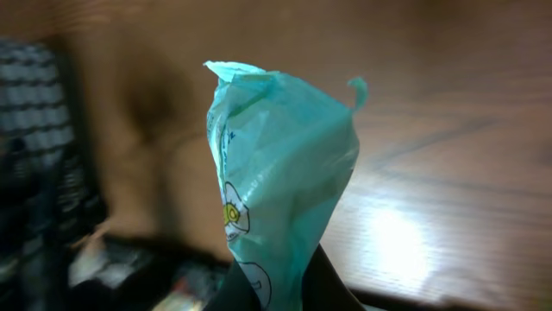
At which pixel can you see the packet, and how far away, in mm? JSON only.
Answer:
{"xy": [280, 164], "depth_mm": 71}

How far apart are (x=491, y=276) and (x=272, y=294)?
0.302 meters

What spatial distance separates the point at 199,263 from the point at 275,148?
0.432 meters

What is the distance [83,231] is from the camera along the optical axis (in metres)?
0.297

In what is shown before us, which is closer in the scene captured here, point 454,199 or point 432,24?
point 432,24

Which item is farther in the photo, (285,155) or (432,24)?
(432,24)

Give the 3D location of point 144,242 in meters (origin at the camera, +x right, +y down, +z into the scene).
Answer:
(-0.240, 0.164, 0.519)

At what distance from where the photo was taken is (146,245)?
0.519 m

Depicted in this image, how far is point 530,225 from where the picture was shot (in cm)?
24.5

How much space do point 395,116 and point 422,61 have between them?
0.177 feet

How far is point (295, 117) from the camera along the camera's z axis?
77 millimetres

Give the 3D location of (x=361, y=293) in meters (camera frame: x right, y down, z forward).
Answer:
(0.106, 0.167, 0.334)

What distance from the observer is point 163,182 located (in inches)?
18.00

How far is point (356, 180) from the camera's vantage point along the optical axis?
1.010 ft

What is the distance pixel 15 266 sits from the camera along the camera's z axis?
11.02 inches

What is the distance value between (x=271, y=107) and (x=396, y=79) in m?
0.232

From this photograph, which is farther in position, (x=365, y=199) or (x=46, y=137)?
(x=46, y=137)

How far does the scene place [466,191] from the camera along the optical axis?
10.30 inches
